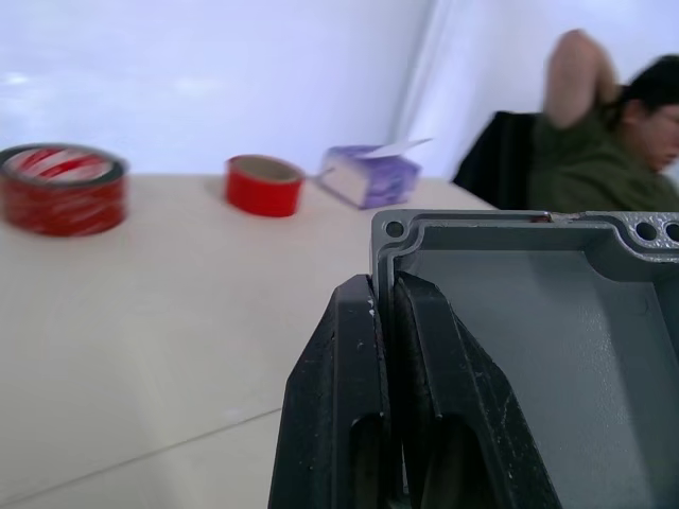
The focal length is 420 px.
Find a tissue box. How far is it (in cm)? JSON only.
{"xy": [371, 177], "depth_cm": 59.2}
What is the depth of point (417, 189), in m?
0.77
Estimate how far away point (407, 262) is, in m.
0.10
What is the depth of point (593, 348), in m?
0.10
